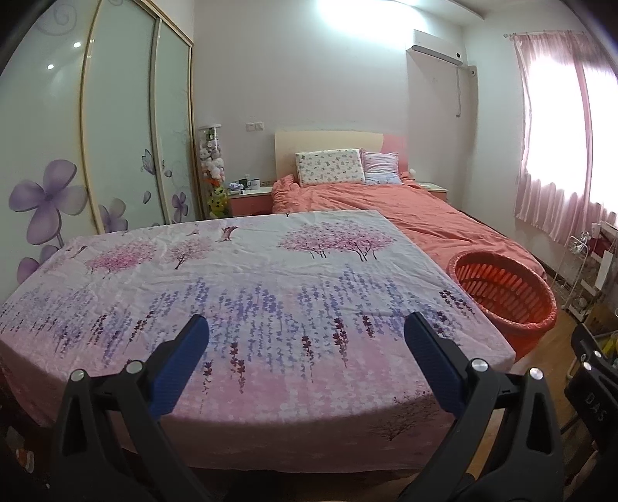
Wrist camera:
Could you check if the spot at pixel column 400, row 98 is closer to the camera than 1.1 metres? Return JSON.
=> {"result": false}
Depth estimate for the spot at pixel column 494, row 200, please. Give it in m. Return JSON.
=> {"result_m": 2.23}
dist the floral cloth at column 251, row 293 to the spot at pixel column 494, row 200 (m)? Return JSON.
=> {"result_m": 3.13}
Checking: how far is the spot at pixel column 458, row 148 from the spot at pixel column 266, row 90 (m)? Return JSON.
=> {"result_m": 2.50}
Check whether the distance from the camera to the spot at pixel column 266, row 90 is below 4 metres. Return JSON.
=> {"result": true}
